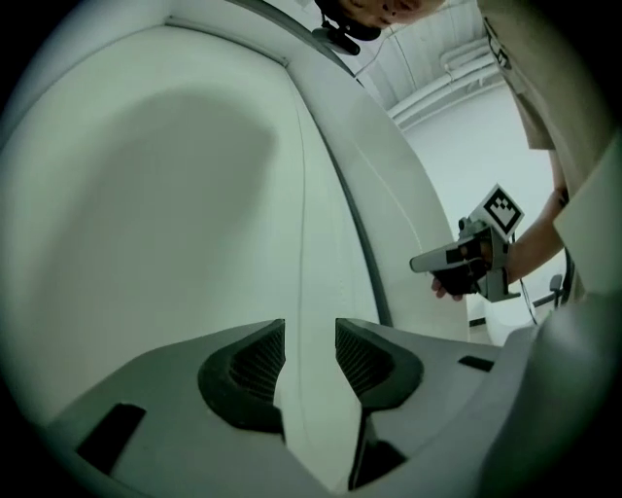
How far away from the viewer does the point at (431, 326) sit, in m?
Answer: 0.336 m
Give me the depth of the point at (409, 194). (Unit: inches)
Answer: 13.9 in
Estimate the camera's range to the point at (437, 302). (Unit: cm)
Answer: 32.5 cm
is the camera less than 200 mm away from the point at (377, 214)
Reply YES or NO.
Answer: NO
